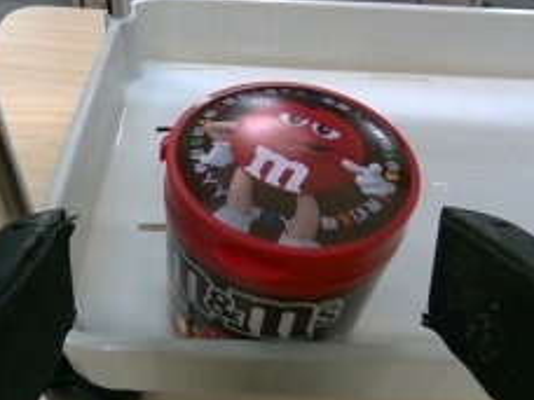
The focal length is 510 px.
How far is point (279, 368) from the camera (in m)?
0.137
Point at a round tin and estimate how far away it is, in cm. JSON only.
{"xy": [293, 174], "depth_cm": 12.2}
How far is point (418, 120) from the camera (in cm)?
26.6
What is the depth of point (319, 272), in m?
0.114
